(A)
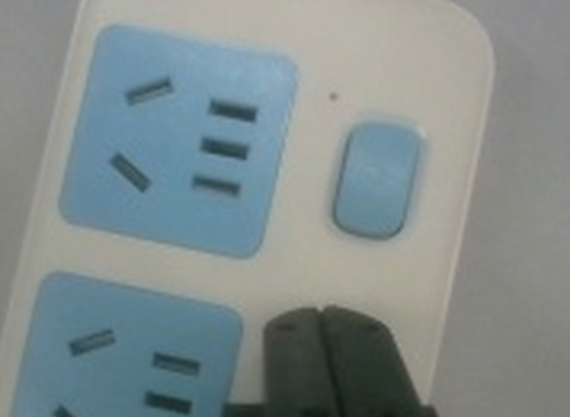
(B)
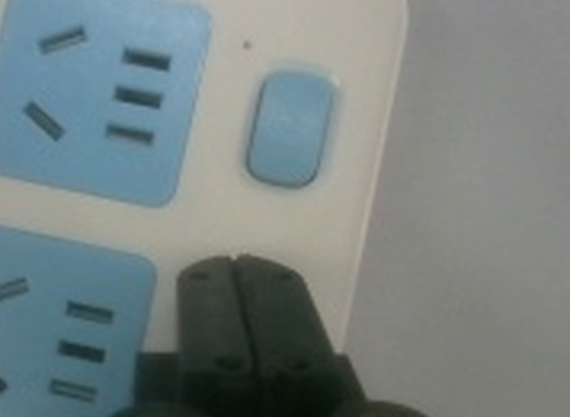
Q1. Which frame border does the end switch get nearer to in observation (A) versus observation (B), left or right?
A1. right

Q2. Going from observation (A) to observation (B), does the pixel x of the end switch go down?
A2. yes

